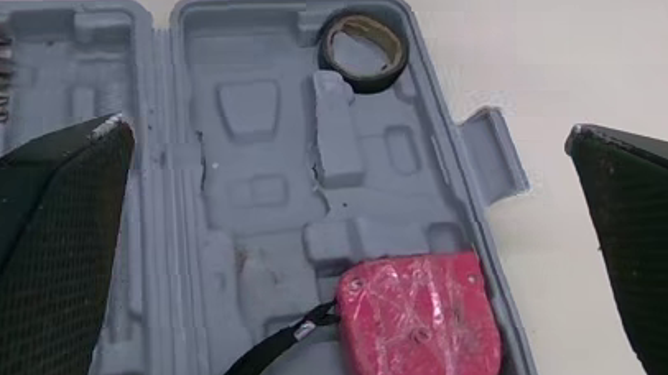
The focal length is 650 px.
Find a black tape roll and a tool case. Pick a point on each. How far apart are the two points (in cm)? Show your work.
Black tape roll: at (359, 25), depth ≈ 31.8 cm
Tool case: at (242, 234), depth ≈ 25.8 cm
Offset in the image plane ≈ 10.4 cm
Depth offset = 31.8 - 25.8 = 6.0 cm
Straight-line distance = sqrt(offset in the image plane^2 + depth offset^2) = sqrt(10.4^2 + 6.0^2) = 12.0 cm
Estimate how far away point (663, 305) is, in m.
0.076
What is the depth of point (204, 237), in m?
0.243
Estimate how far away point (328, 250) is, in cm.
25.3
